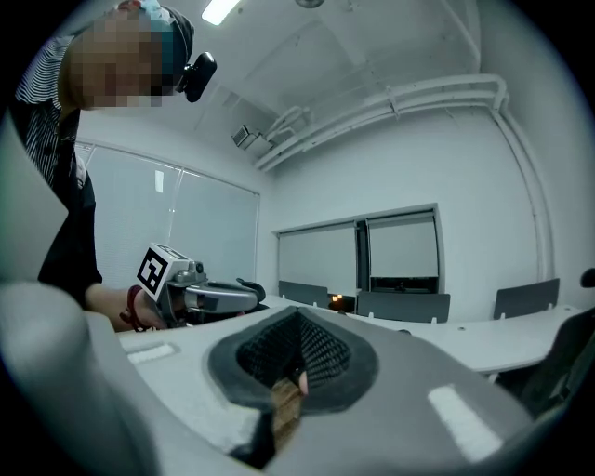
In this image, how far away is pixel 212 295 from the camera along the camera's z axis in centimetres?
16.0

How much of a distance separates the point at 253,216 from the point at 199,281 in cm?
200.5

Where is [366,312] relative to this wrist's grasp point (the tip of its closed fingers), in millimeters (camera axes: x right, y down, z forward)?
(659, 685, 1042)

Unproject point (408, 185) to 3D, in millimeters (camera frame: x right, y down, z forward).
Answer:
(1070, -480, 1106)

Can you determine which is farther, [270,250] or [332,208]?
[270,250]

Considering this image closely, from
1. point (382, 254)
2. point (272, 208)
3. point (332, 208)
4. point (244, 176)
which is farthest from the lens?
point (272, 208)

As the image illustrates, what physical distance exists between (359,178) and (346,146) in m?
0.540

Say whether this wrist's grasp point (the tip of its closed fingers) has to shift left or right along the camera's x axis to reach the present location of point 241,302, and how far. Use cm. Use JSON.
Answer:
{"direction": "left", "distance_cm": 6.8}

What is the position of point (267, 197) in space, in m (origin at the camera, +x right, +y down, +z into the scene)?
(-0.524, -0.642, 2.321)

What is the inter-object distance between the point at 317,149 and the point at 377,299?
210.5 cm

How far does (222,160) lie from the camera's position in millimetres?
1764

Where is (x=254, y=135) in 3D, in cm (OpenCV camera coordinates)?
(-66.3, -151.7, 181.4)

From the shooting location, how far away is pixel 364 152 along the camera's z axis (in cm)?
143.3

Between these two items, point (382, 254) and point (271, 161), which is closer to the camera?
point (382, 254)

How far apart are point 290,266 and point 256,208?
1.060m

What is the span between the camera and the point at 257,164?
6.841ft

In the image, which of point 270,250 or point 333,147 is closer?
point 333,147

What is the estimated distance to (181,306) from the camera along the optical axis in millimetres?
144

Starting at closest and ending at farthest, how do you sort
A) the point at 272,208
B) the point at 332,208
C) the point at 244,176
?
1. the point at 332,208
2. the point at 244,176
3. the point at 272,208

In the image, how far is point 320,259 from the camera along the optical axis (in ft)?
5.924

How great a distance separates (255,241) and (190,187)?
1.166 m

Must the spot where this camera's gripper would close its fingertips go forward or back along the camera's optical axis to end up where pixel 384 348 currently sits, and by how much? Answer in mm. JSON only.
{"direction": "back", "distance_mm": 48}

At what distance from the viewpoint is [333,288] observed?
1.628 m

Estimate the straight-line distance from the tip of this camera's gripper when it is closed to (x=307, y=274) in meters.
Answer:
1.874

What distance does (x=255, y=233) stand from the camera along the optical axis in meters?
2.106

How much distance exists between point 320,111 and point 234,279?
2.855 m

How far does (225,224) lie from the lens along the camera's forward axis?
175.6 centimetres
